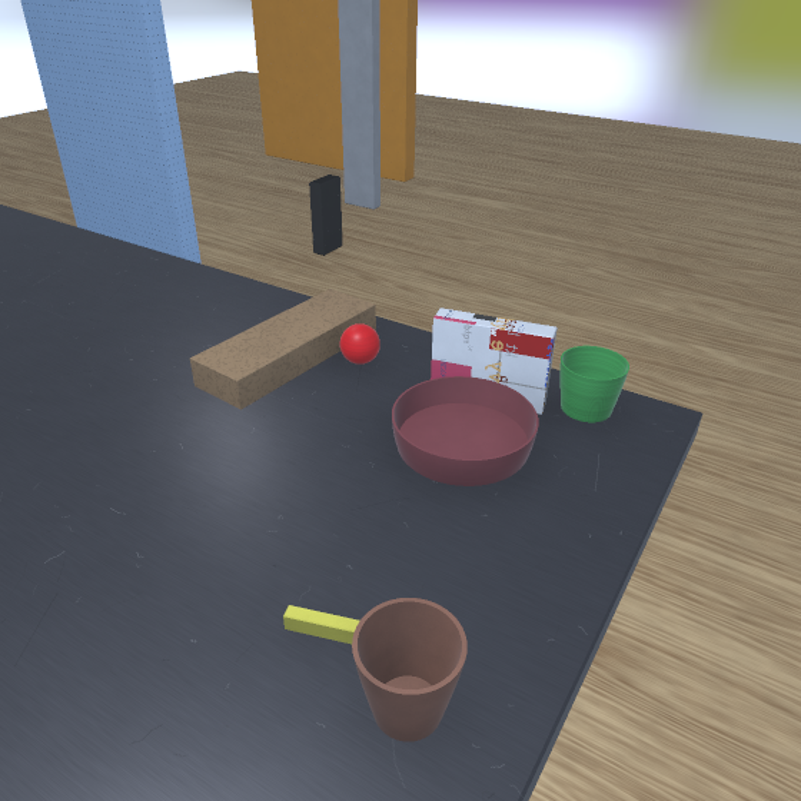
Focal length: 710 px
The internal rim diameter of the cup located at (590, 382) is 6 centimetres.
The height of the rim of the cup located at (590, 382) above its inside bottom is 5 centimetres.
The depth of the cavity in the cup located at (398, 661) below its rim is 6 centimetres.
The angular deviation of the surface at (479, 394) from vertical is 9 degrees.
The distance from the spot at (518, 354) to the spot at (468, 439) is 9 centimetres.
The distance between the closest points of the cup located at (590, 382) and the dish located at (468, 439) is 4 centimetres.
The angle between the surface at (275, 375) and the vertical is 0 degrees.
